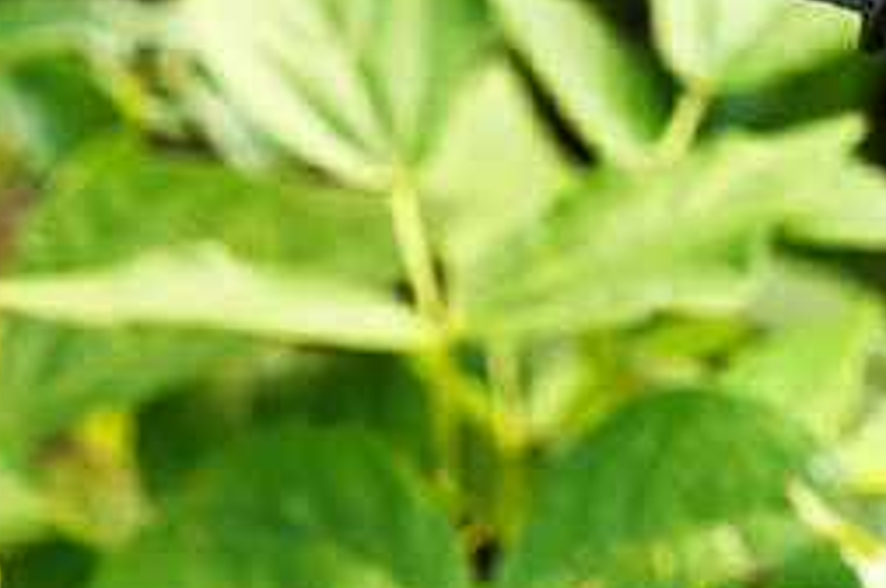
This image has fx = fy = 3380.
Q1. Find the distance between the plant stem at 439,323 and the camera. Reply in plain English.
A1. 695 mm from the camera.

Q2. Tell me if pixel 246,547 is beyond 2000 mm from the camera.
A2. no

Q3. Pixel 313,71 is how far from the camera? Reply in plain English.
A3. Depth: 739 mm.

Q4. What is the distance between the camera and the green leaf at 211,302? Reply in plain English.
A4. 665 mm or so.

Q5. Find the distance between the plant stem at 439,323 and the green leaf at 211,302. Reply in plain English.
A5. Somewhere around 51 mm.

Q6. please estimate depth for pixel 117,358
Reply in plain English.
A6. It's about 745 mm away.

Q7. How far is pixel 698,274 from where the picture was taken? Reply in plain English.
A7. Approximately 675 mm.

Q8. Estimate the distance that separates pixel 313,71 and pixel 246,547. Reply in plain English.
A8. Looks like 117 mm.

